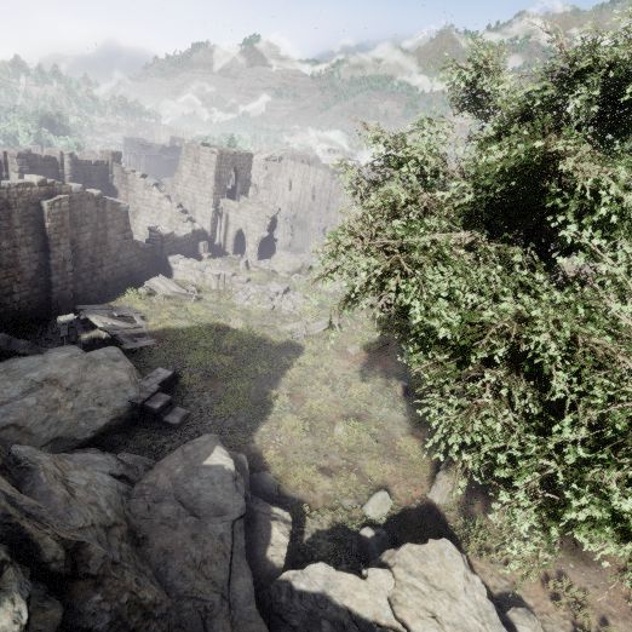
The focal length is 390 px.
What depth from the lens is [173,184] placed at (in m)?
38.2

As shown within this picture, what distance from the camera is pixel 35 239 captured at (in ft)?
63.2

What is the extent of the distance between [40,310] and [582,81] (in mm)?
24627

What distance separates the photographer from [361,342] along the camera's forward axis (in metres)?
22.2

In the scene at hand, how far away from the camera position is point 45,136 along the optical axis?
212ft

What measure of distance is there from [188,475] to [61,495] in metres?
3.43

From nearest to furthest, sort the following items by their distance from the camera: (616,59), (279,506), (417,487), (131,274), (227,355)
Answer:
(616,59), (279,506), (417,487), (227,355), (131,274)

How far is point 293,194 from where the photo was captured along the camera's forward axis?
2901 inches

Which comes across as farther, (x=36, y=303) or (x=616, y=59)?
(x=36, y=303)

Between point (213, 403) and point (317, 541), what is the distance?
281 inches

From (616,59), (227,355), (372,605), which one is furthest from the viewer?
(227,355)

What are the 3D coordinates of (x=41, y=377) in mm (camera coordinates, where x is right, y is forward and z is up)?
(-9821, 13879, -2151)

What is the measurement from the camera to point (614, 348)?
529cm

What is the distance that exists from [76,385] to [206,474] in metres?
6.49

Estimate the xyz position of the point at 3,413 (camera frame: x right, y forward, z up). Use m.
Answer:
(-9.99, 12.43, -3.07)

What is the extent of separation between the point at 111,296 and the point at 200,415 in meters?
14.2

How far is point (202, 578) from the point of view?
8.27 metres

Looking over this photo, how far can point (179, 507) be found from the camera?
32.2 feet

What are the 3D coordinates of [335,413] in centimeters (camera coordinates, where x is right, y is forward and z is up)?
(83, 1674, -407)

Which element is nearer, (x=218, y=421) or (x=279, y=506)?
(x=279, y=506)

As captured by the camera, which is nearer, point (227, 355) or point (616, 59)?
point (616, 59)

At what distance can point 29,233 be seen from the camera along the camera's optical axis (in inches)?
742

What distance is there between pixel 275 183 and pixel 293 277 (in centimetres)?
5198
